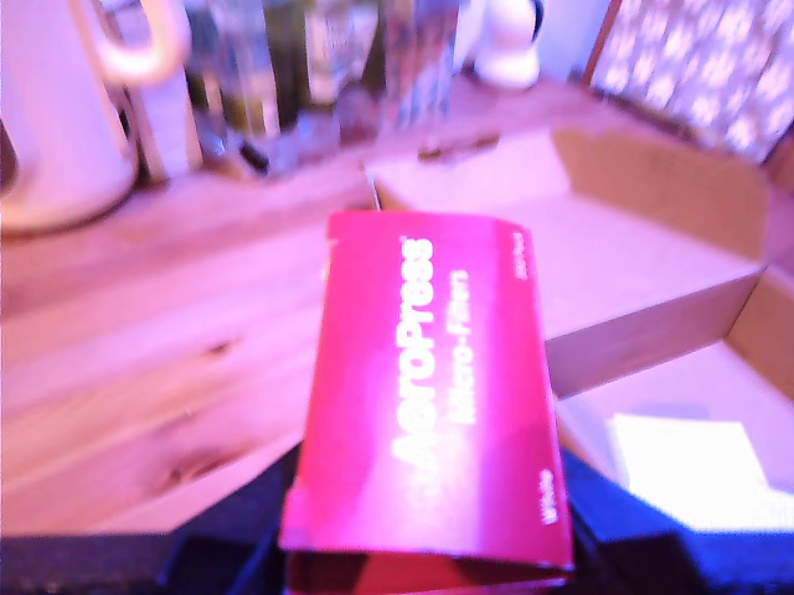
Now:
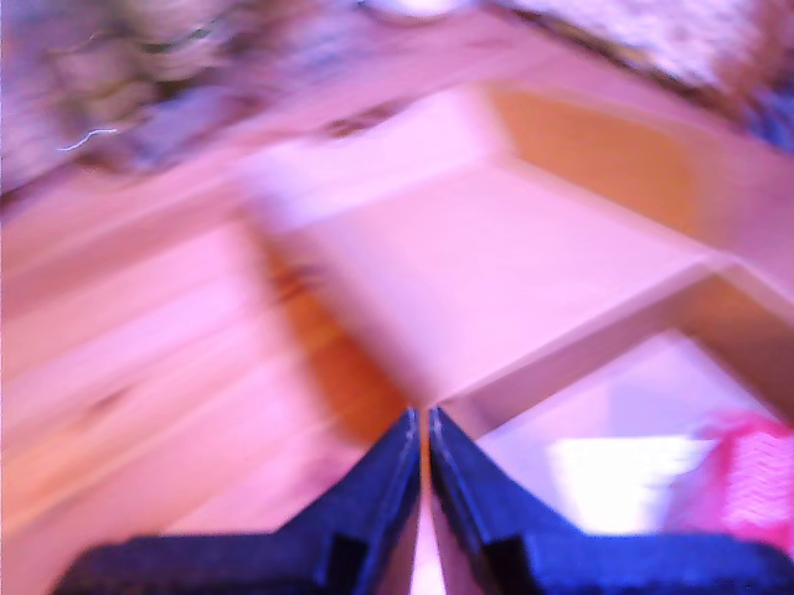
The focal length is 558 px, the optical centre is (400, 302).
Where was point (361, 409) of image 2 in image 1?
hidden
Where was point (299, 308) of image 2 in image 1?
hidden
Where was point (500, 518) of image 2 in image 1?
on the gripper
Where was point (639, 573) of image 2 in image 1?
on the gripper
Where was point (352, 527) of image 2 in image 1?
on the gripper
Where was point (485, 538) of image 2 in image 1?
on the gripper
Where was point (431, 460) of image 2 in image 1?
on the gripper
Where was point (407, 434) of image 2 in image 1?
on the gripper
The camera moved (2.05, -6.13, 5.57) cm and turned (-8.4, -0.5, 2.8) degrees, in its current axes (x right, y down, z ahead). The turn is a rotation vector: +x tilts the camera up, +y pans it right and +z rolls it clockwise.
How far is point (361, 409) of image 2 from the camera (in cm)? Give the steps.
In image 1: hidden, so can't triangulate
Estimated depth ≈ 31.8 cm
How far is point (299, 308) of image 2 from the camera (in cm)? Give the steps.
In image 1: hidden, so can't triangulate
Estimated depth ≈ 36.5 cm
